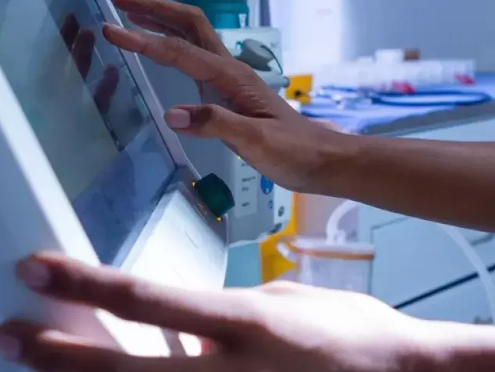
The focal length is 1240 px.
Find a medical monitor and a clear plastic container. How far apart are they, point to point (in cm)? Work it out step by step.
Medical monitor: at (42, 26), depth ≈ 67.8 cm
Clear plastic container: at (331, 263), depth ≈ 125.1 cm
Gap across the image ≈ 25.9 cm
Depth gap = 125.1 - 67.8 = 57.3 cm
Straight-line distance = sqrt(gap across the image^2 + depth gap^2) = sqrt(25.9^2 + 57.3^2) = 62.9 cm
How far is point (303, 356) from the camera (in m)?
0.488
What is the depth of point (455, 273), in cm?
145.3
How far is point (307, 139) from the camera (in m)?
0.827
